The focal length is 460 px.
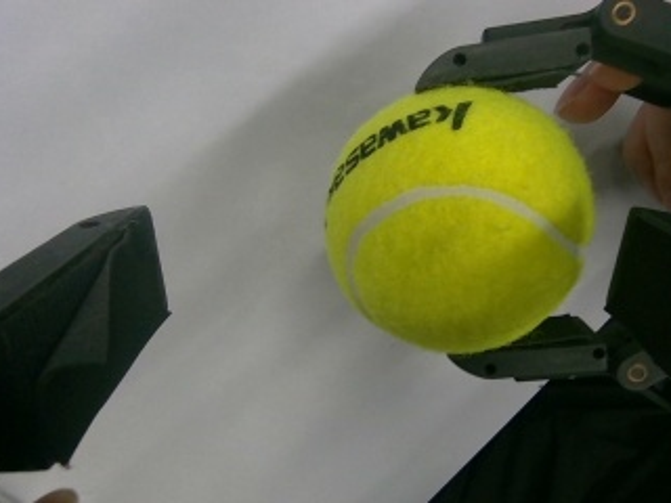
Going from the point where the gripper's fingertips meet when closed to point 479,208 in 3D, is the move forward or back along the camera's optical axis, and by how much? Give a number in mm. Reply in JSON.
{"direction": "back", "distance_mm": 18}

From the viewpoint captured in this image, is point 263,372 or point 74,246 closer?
point 74,246

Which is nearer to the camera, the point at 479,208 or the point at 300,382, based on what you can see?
the point at 479,208

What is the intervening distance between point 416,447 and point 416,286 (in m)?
0.138

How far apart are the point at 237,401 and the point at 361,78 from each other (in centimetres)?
13.8

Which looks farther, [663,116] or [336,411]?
[336,411]

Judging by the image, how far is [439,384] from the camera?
203 millimetres

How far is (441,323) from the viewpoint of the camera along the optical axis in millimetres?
99

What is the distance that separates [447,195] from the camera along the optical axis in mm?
90

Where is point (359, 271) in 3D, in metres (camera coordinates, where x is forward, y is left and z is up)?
(0.102, -0.006, -0.004)

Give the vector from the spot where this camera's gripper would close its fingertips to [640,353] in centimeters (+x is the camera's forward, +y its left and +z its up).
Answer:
(0.6, -6.7, -3.1)

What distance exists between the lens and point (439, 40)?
0.599ft

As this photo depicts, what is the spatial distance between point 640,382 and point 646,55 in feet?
0.273

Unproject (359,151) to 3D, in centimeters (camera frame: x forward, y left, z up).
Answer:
(10.4, -0.6, 2.3)

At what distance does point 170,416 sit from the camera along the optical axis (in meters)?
0.183

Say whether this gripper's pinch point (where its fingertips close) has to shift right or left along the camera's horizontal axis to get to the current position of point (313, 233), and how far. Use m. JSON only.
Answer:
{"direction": "left", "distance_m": 0.021}

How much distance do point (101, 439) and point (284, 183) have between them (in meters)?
0.120

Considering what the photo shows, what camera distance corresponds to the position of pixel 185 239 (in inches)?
6.89

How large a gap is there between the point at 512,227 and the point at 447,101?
3.3 cm

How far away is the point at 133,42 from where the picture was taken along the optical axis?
0.163 meters

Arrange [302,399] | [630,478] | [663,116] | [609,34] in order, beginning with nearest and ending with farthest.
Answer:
[609,34], [663,116], [302,399], [630,478]

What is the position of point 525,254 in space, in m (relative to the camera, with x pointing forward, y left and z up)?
(0.091, -0.039, -0.001)

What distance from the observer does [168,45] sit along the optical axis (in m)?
0.165

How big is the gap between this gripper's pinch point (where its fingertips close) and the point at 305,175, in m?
0.081

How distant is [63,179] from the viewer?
165 millimetres

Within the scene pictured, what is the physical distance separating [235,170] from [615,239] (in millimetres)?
178

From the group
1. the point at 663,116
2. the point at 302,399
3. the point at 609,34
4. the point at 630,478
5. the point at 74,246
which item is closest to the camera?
the point at 74,246
